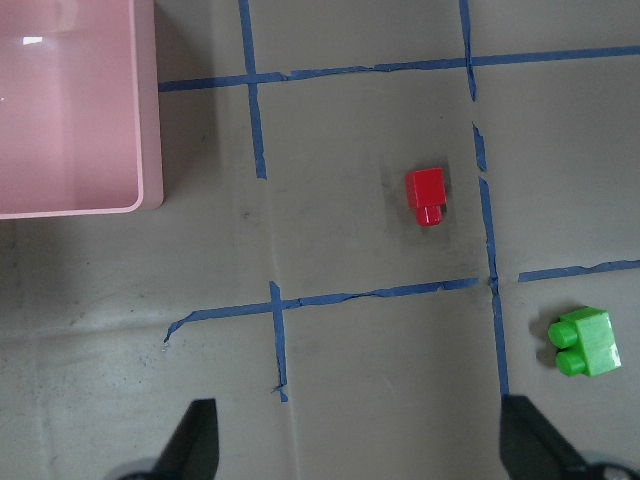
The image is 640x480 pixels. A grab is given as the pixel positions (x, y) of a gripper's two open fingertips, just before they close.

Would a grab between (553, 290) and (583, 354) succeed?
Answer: No

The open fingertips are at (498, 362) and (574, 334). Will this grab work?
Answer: No

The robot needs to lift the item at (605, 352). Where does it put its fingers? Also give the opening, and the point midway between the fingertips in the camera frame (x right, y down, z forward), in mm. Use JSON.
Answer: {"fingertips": [[570, 302], [581, 379]], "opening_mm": 86, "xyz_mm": [276, 110, 505]}

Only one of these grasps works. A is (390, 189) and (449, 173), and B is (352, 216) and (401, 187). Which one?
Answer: A

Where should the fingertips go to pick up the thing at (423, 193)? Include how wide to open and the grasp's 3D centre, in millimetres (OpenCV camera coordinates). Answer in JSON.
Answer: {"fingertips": [[398, 203], [447, 195]], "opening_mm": 54, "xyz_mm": [107, -43, 491]}

